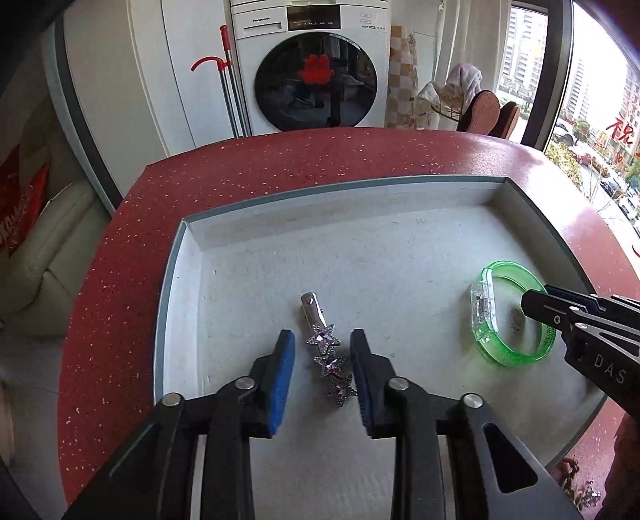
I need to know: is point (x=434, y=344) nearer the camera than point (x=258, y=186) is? Yes.
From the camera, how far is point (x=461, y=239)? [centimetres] The depth of point (x=461, y=239) is 17.2 cm.
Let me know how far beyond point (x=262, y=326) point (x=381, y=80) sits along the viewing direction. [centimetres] The extra depth of point (x=381, y=80) over point (x=262, y=326) is 65.1 cm.
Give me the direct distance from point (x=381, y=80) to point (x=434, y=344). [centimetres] The straight-line distance between point (x=381, y=80) and point (x=434, y=344) is 110.3 cm.
